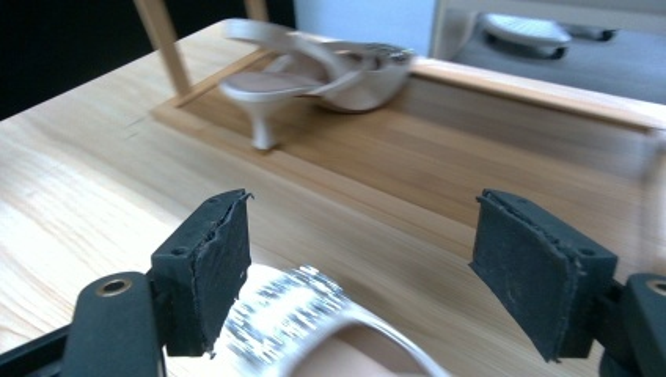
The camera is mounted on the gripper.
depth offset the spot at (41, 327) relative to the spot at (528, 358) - 3.0 cm
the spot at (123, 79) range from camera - 44.7 cm
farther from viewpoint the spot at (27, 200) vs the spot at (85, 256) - the spot at (27, 200)
